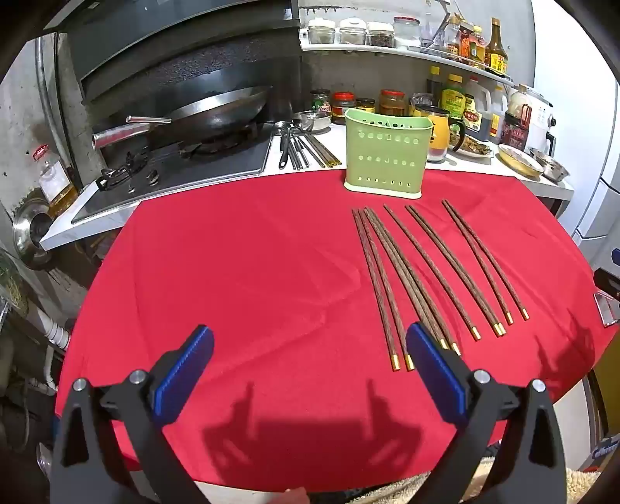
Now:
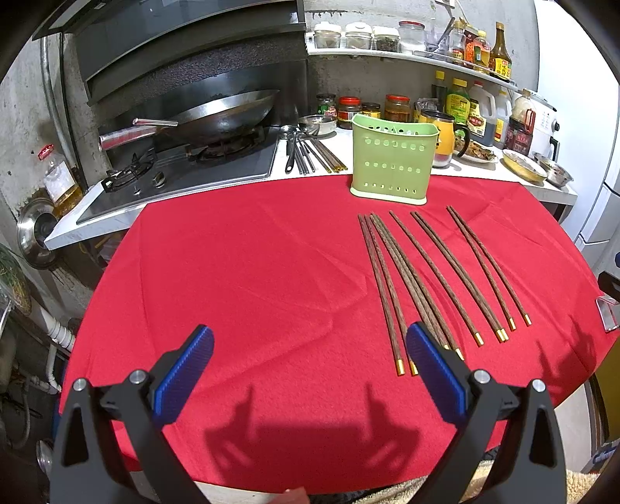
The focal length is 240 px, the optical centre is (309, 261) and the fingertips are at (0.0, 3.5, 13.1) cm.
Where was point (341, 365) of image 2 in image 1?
[335, 360]
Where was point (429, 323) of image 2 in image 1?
[424, 317]
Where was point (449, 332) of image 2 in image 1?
[445, 326]
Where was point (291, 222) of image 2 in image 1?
[284, 217]
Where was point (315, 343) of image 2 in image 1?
[307, 337]
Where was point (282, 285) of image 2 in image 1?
[274, 279]
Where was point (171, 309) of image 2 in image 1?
[164, 307]
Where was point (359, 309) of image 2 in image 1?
[352, 302]
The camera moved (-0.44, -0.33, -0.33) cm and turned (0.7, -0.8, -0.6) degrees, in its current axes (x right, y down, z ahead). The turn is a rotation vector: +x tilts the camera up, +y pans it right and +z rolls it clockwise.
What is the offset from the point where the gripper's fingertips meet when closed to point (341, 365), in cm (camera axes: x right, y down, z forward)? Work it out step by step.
Same point in image 1: (335, 360)
Lens distortion: small
Without the rotation = (335, 360) rotated by (-0.7, 0.8, 0.6) degrees = (337, 364)
Disparity in x = 337 − 341 = -4 px, too small to triangulate
Estimated depth ≈ 21.5 cm
Right of the camera ≈ 3.1 cm
Down from the camera ≈ 10.1 cm
From the fingertips = (right, down, depth) − fingertips = (3.1, 10.1, 21.5) − (0.0, 3.5, 13.1) = (3.1, 6.6, 8.4) cm
If I closed now, would that point be between the fingertips? no
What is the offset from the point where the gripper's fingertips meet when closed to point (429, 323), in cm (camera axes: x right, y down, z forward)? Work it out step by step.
Same point in image 1: (424, 317)
Lens distortion: too large to triangulate
Estimated depth ≈ 22.9 cm
Right of the camera ≈ 12.9 cm
Down from the camera ≈ 6.7 cm
From the fingertips = (right, down, depth) − fingertips = (12.9, 6.7, 22.9) − (0.0, 3.5, 13.1) = (12.9, 3.2, 9.8) cm
If I closed now, would that point be between the fingertips? no
